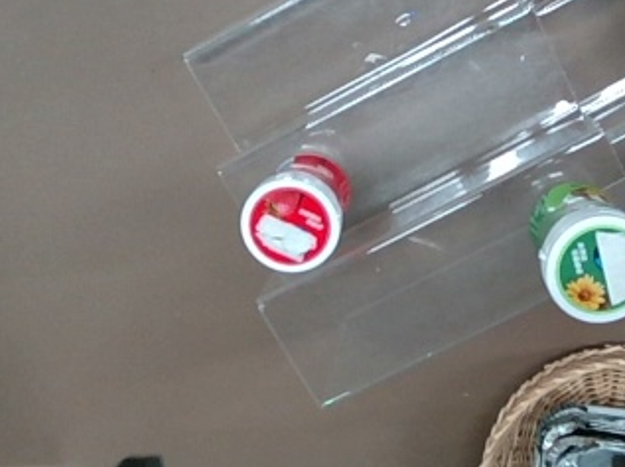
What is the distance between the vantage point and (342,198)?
457 mm

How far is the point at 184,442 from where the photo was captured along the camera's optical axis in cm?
67.5

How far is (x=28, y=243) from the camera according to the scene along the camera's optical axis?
2.106 feet

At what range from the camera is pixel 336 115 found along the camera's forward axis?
57.2 centimetres

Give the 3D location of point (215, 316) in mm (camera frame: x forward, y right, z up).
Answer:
(638, -74, -64)

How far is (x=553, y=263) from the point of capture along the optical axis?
365 millimetres

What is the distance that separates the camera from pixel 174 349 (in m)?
0.652

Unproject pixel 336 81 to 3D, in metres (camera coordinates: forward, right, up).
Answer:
(0.566, 0.017, 0.110)

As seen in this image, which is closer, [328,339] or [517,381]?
[328,339]

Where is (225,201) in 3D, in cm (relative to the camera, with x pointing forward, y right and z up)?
(61.2, -6.4, 2.4)

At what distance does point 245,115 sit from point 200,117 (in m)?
0.034

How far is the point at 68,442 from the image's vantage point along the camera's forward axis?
0.691 m

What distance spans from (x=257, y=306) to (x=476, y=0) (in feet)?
0.942

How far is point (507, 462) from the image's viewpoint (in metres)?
0.611

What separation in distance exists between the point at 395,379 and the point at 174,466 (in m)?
0.199

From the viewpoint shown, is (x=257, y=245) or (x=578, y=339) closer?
(x=257, y=245)

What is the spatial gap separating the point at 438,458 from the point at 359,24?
0.354 m

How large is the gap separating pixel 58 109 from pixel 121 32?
75mm

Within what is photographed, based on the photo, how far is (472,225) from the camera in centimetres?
54.6

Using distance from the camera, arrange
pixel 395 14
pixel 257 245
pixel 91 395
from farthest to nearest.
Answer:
pixel 91 395 > pixel 395 14 > pixel 257 245

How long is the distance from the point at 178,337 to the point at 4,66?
237mm

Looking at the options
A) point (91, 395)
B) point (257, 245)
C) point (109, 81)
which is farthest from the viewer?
point (91, 395)

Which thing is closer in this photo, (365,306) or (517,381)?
(365,306)
